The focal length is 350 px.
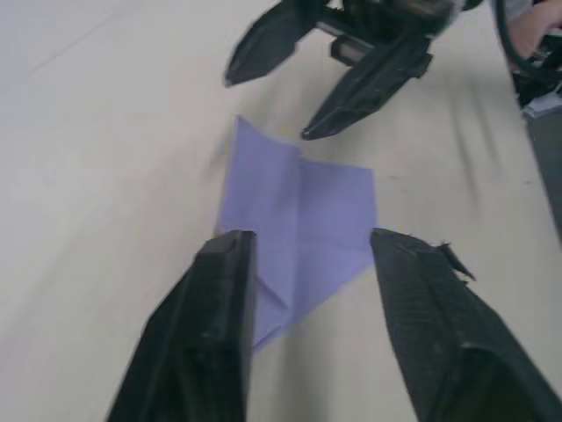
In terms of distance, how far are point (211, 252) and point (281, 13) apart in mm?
138

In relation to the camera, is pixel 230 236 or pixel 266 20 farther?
pixel 266 20

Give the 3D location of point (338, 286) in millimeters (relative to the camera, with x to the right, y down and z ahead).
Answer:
(30, 39, 180)

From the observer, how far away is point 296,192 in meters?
0.209

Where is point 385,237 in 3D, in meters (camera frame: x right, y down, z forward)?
(0.027, 0.007, 0.090)

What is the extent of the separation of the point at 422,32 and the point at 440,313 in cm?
14.8

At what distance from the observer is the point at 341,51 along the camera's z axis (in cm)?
19.3

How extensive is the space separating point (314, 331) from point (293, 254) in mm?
40

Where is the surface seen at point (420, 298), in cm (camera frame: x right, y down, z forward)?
(2.7, 1.7, 6.7)

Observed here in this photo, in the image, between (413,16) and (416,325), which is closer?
(416,325)

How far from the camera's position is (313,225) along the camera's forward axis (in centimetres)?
19.7

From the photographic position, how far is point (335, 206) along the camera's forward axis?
0.209m

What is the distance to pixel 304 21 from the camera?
6.97 inches

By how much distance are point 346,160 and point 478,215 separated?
9.1cm

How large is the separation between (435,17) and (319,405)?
7.27 inches

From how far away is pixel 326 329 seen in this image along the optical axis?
168mm

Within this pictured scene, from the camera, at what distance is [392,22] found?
0.168 metres

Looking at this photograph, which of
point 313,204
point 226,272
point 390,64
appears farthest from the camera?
point 313,204

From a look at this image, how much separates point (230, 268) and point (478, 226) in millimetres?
197

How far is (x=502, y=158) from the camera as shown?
10.08 inches

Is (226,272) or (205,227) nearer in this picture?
(226,272)

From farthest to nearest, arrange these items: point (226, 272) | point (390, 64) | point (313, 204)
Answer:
point (313, 204) > point (390, 64) > point (226, 272)

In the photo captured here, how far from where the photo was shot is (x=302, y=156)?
231mm
